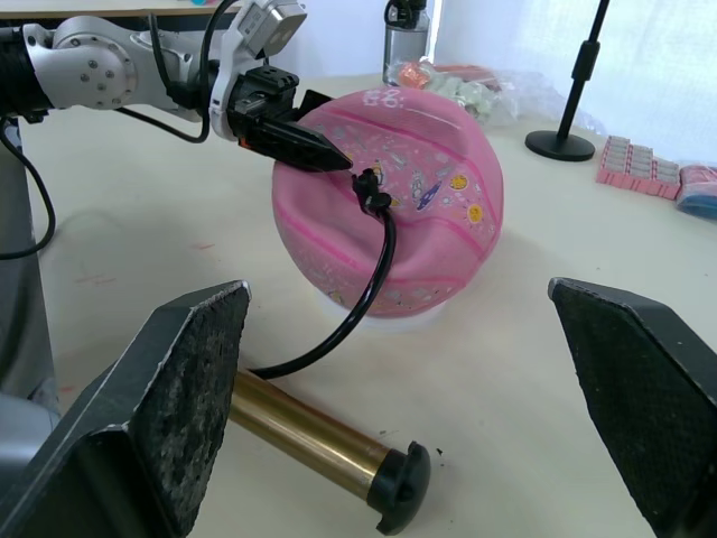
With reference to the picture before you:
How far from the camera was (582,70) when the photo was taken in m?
0.577

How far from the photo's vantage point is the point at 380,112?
1.048 feet

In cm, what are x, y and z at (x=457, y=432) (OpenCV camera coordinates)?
(6.1, 10.1, 27.0)

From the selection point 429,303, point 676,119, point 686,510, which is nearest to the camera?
point 686,510

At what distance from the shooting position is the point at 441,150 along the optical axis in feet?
0.955

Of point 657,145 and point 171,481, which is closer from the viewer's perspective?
point 171,481

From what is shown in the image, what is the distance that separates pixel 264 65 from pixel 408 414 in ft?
0.892

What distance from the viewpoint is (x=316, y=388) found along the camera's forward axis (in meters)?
0.292

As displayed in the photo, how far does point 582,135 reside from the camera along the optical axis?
687 mm

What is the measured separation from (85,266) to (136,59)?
187 mm

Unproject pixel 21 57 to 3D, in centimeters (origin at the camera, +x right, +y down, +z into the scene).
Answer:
(-23.4, -14.5, 30.5)

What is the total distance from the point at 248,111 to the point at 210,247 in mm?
153

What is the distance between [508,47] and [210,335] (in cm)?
92.3

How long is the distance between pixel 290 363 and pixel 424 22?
2.484ft

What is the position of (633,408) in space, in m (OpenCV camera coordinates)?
(0.046, 0.024, 0.073)

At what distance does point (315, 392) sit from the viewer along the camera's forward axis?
0.290 m

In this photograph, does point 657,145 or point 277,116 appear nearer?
point 277,116

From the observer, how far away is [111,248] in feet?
1.361

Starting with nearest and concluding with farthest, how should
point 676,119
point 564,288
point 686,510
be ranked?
point 686,510
point 564,288
point 676,119

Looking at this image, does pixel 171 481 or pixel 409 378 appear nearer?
pixel 171 481

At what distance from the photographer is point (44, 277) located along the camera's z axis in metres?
0.383

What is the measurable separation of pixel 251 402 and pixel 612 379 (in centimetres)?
20.6

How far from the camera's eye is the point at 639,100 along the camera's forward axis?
0.660 meters
